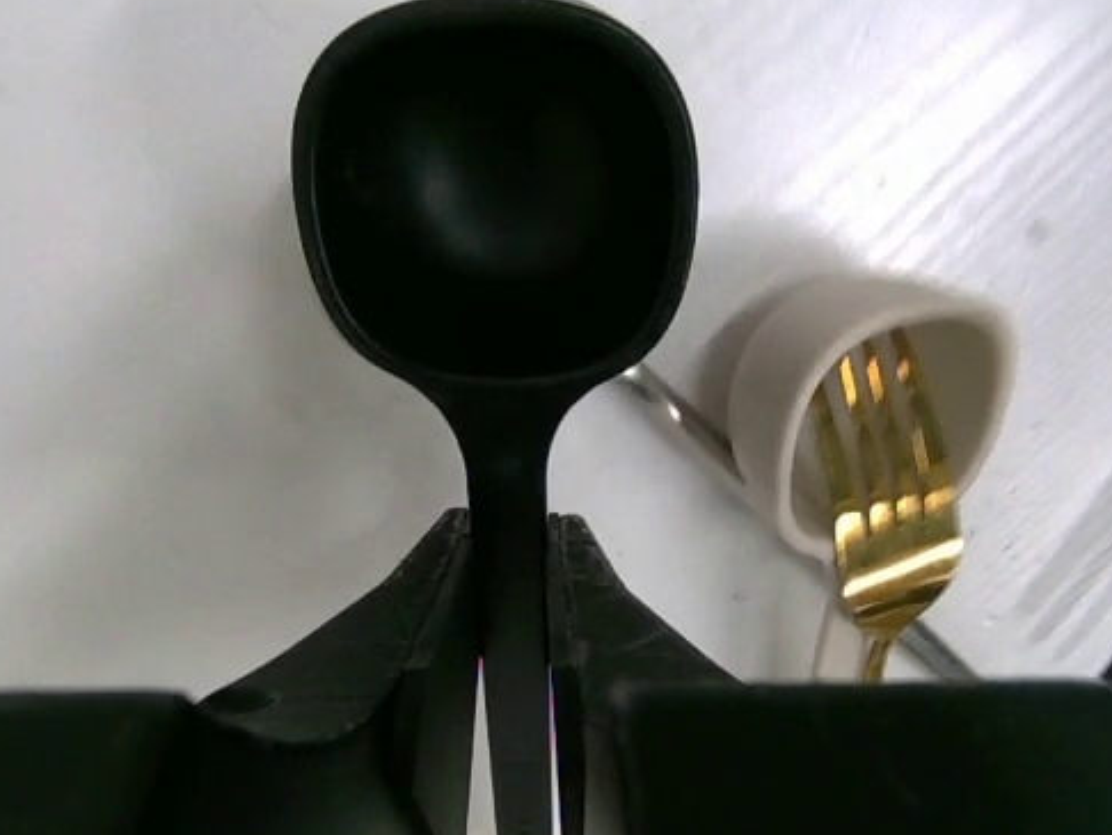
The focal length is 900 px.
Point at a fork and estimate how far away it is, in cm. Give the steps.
Pixel: (893, 490)
Edge pixels: (834, 514), (954, 494)
Size in the image = √((954 - 834)² + (514 - 494)²) = 122 px
Actual size ≈ 2.2 cm
Depth = focal length · actual size / size in the image = 900 · 2.2 / 122 = 16.2 cm
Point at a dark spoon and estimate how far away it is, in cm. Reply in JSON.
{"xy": [497, 163], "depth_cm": 11.2}
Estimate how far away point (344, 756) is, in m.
0.05
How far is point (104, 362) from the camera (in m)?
0.15
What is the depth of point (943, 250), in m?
0.16
